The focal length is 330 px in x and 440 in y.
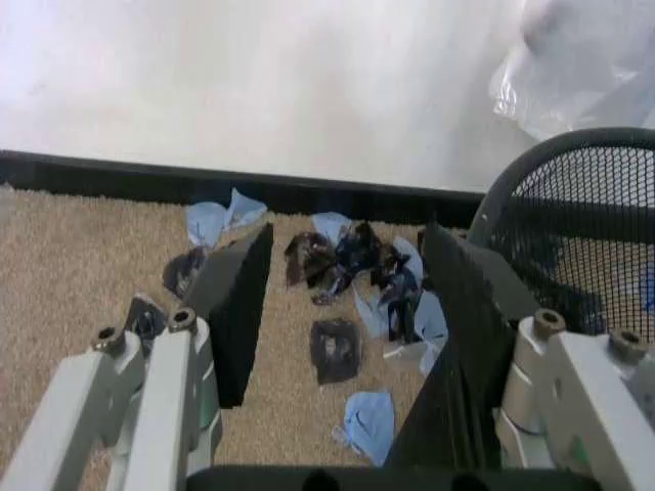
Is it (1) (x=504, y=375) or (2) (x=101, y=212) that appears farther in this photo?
(2) (x=101, y=212)

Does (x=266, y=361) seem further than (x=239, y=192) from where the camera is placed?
No

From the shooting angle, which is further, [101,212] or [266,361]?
[101,212]

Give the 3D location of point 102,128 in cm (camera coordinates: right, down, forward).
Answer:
(-26.2, -10.4, 39.1)

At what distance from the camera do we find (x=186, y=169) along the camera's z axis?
0.43 m

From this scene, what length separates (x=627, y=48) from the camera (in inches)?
7.91

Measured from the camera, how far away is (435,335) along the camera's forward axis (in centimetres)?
37.5

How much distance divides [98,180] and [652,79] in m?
0.56

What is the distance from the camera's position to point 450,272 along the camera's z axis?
0.12 m

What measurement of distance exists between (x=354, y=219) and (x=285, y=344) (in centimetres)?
16.6

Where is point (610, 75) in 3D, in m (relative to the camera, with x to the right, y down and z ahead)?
(0.184, -0.082, 0.210)

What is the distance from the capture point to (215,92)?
1.169ft

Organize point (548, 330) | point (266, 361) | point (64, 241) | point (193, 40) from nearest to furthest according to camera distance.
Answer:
point (548, 330) < point (193, 40) < point (266, 361) < point (64, 241)

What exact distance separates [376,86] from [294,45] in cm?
9.1

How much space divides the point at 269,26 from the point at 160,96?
142mm

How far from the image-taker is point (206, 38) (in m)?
0.32

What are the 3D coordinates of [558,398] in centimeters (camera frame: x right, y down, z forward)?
(5.0, 2.4, 6.9)

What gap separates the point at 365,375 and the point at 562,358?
31.8 centimetres

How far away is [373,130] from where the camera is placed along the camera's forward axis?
385mm

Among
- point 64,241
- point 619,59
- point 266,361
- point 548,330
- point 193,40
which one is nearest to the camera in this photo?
point 548,330

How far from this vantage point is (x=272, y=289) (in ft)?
1.37

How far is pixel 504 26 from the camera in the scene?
1.009 ft

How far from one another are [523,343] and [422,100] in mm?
318
